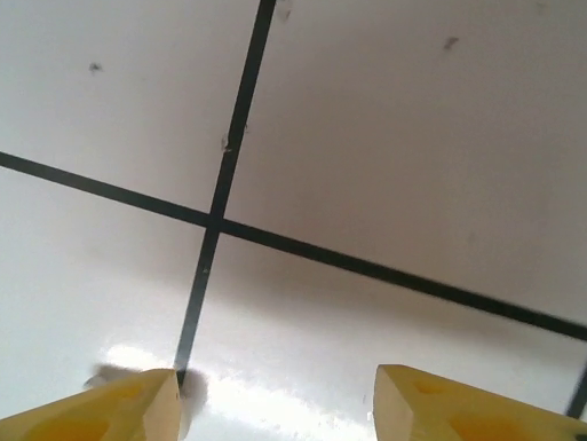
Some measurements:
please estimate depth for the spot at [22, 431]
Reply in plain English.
The picture puts the spot at [22, 431] at a depth of 6.4 cm.

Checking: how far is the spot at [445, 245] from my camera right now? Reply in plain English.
The z-distance from the camera to the spot at [445, 245] is 11.3 cm.

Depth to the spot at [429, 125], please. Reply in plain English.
The distance from the camera to the spot at [429, 125] is 10.9 cm.

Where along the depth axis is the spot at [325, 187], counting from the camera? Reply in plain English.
The spot at [325, 187] sits 11.4 cm from the camera.

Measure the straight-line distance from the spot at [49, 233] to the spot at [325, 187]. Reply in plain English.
The actual distance between the spot at [49, 233] and the spot at [325, 187] is close to 8.0 cm.

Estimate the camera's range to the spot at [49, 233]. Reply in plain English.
The depth of the spot at [49, 233] is 12.6 cm.

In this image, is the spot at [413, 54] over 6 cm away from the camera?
yes

